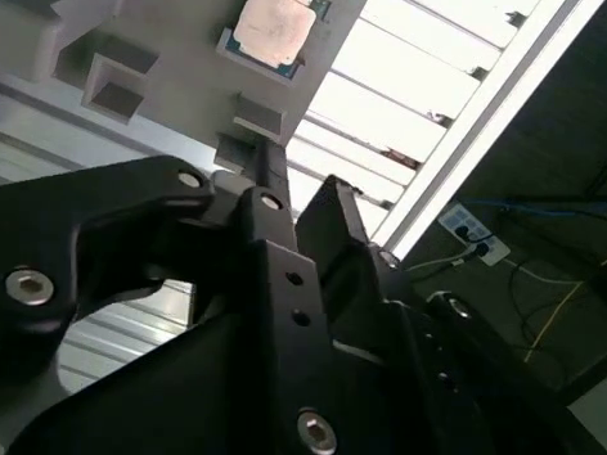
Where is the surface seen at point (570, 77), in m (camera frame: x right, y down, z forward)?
(0.598, -0.337, 1.170)

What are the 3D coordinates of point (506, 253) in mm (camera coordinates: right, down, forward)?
(546, 70, 1421)

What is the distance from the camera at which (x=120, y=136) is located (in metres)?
0.372

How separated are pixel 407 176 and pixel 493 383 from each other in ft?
1.006

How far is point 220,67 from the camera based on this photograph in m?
0.339

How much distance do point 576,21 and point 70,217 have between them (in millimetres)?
359

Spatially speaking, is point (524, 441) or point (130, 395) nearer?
point (130, 395)

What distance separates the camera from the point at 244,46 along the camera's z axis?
319mm

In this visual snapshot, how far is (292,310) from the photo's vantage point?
8.2 centimetres

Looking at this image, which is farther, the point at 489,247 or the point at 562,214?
the point at 489,247

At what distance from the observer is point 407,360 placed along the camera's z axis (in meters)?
0.089

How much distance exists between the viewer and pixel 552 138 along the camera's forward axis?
1.247 m

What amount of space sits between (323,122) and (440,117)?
0.277 feet

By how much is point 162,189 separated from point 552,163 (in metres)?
1.352

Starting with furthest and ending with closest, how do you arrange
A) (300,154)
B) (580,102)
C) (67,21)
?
(580,102) → (300,154) → (67,21)

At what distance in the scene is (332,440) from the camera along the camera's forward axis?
6.4cm

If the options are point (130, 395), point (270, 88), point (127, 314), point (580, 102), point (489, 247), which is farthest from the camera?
point (489, 247)

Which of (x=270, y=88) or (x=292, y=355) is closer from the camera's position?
(x=292, y=355)

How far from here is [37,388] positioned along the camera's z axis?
0.064 meters

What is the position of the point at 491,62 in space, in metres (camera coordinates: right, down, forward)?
(0.128, -0.113, 0.351)

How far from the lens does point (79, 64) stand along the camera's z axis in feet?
1.097

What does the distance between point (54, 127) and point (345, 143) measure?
21.8cm
